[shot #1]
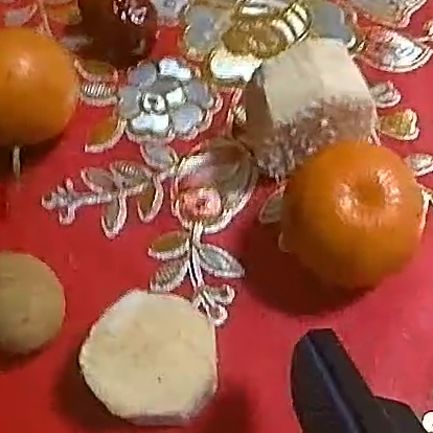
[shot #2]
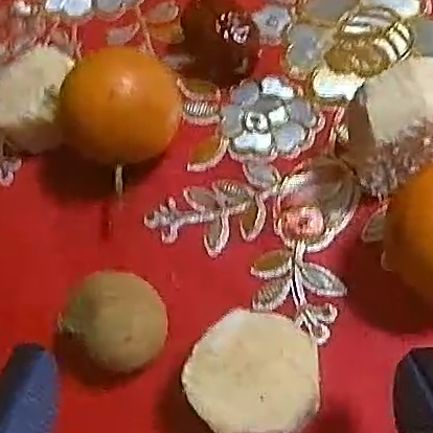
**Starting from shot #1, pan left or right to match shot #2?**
Left.

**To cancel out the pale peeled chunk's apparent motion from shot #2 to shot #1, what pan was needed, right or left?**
Left.

